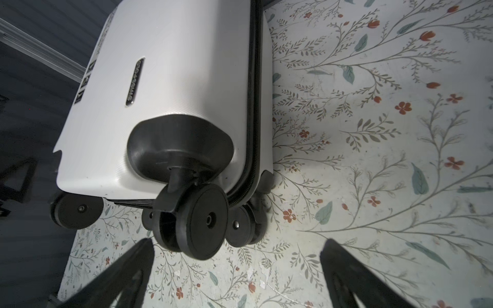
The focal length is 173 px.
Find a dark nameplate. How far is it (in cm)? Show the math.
Pixel: (134, 81)
Opposite edges: (128, 105), (141, 57)
Size in pixels = sqrt((141 - 128)^2 + (105 - 57)^2) = 50 px
Real size ≈ 5.4 cm
Depth = focal length * real size / size in pixels = 173 * 5.4 / 50 = 18.7 cm
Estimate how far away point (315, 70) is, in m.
0.313
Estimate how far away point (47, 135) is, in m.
0.602
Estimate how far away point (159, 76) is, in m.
0.157
